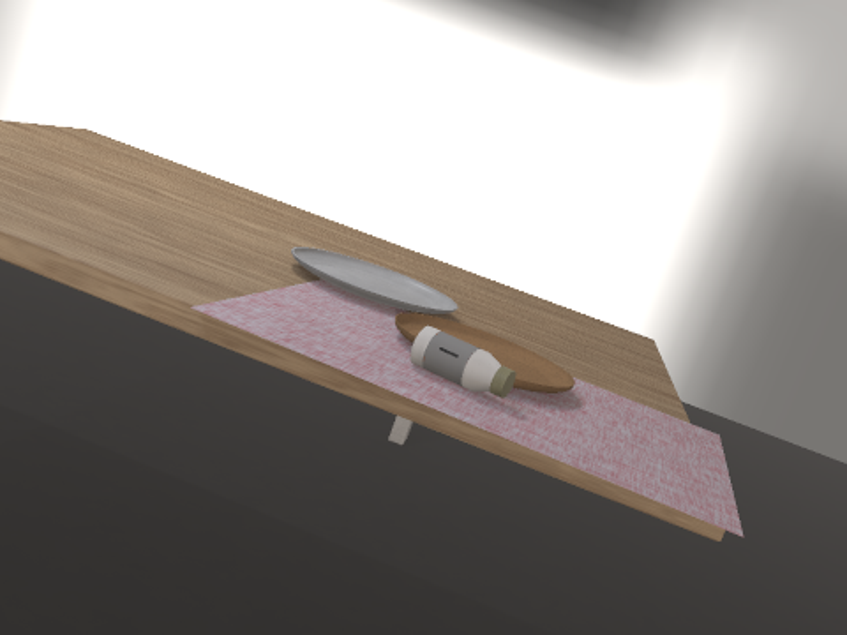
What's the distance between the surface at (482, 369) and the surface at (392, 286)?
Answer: 18.4 in
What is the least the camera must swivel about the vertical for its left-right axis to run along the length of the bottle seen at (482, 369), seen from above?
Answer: 27 deg
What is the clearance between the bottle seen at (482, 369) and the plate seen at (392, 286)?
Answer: 8.1 in
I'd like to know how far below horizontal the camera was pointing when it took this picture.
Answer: 10 deg
